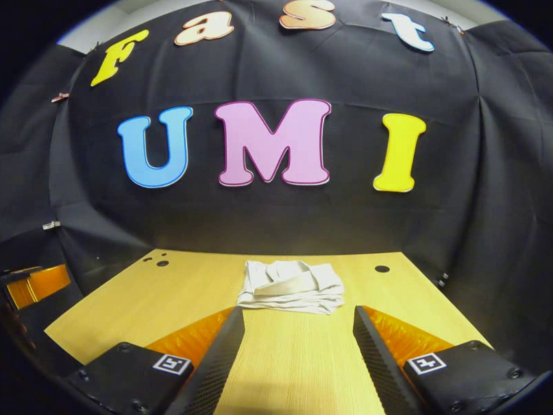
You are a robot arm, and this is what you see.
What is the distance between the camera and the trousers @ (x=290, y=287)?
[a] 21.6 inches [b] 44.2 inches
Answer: a
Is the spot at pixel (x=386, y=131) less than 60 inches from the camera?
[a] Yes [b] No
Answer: a
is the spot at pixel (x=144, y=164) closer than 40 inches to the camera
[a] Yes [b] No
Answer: a
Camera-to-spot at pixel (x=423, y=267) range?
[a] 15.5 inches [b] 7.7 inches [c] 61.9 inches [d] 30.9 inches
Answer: d
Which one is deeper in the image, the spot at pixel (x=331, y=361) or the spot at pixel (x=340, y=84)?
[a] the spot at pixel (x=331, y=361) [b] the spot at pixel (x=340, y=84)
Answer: b
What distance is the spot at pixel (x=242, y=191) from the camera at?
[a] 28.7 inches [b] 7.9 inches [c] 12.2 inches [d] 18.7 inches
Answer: a
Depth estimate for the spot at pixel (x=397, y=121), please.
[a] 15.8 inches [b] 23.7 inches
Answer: b
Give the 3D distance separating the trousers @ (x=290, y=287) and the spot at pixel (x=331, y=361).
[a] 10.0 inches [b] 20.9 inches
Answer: a
